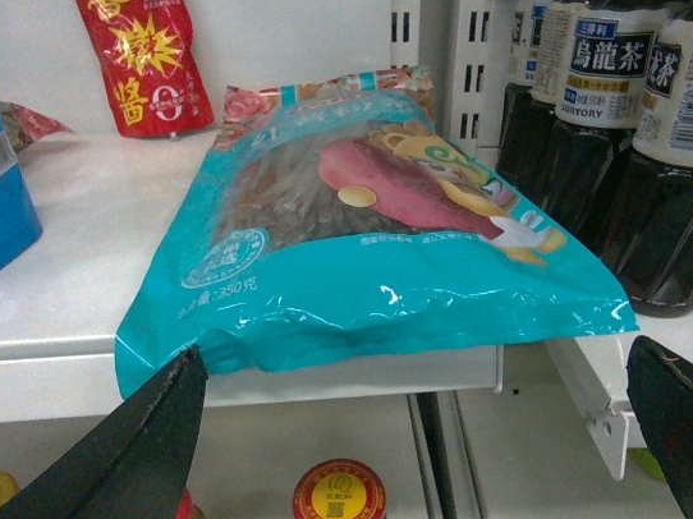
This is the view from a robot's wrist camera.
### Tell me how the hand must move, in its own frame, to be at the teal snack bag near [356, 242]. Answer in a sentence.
It's 0.5 inches to the left, 1.5 inches down and 4.8 inches forward.

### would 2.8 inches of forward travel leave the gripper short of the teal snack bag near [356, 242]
Yes.

